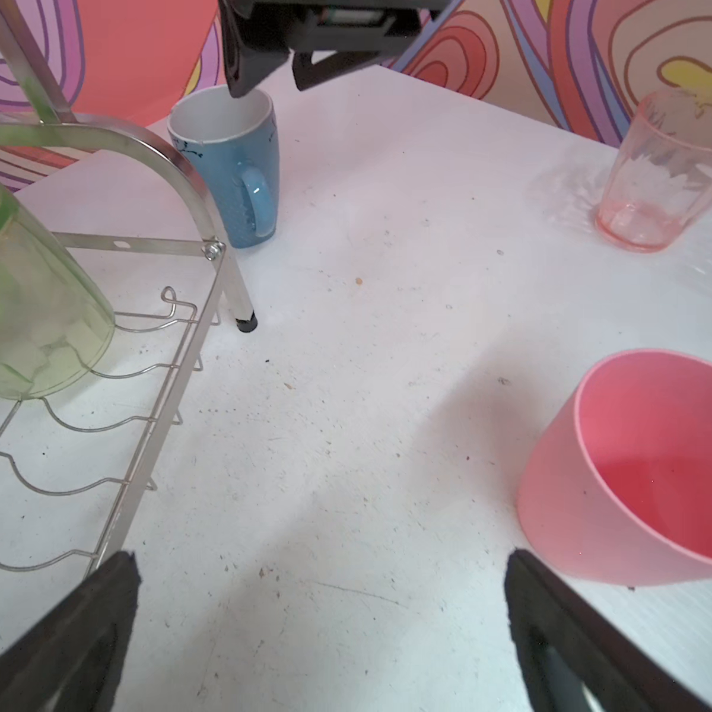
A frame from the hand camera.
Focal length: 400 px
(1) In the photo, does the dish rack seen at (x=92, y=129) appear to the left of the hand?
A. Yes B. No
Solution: A
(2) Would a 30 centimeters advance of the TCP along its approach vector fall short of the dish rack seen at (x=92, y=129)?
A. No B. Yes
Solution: A
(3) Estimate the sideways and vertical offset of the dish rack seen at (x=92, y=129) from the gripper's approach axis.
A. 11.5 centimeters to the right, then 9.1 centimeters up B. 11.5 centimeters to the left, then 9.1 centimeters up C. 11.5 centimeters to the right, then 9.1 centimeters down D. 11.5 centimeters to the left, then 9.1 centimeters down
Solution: B
